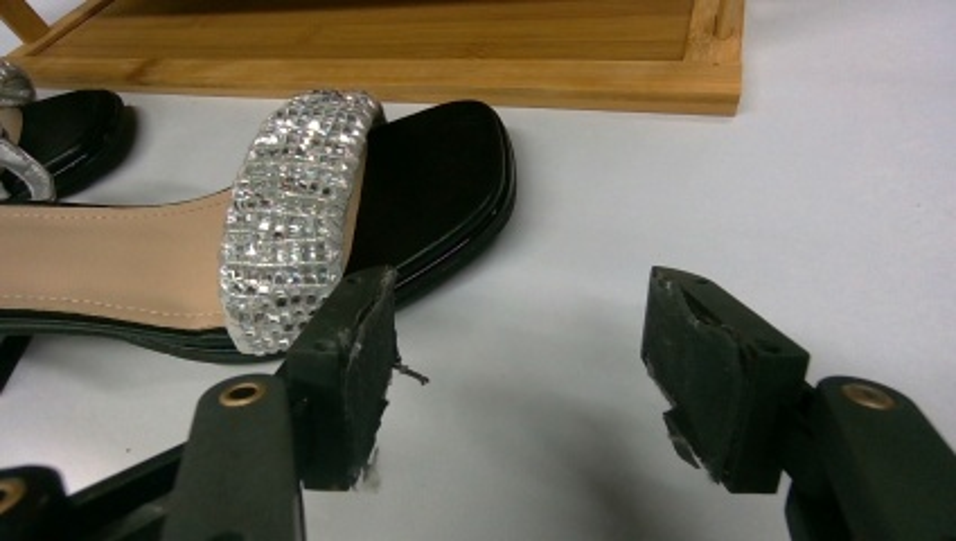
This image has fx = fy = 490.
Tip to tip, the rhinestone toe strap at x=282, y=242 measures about 8.5 centimetres.
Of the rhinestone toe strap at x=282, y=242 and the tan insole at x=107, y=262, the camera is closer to the rhinestone toe strap.
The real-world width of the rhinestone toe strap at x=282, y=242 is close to 2.9 centimetres.
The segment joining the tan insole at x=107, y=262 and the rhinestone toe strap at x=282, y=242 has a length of 7.5 centimetres.
